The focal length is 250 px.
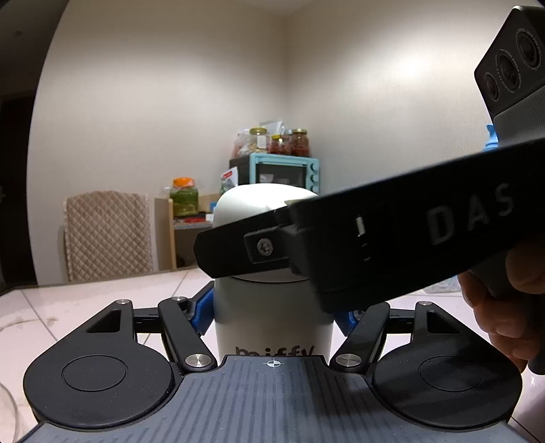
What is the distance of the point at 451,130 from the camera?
831 mm

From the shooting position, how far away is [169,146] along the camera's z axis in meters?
1.237

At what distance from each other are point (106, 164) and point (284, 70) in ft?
4.398

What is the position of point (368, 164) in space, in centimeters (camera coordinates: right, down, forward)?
(47.2, -30.0, 119.7)

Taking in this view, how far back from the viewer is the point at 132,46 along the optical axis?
3.318 ft

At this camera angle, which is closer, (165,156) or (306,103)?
(165,156)

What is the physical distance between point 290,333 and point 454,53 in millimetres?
1293

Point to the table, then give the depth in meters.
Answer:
(102, 300), 0.363 meters

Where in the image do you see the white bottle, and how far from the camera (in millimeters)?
(273, 317), 96 millimeters

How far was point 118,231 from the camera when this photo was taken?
3.283 ft

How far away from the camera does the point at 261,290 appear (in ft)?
0.313

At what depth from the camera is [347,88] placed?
1229 mm

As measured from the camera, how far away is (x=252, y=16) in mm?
1401

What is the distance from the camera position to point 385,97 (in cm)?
106.3

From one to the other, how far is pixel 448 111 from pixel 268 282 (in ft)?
3.815

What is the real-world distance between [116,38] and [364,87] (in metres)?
1.428

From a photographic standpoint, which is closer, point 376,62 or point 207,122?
point 376,62

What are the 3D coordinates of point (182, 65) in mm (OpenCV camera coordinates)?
(-529, -925, 1204)

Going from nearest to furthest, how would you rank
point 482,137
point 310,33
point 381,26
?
point 482,137, point 381,26, point 310,33
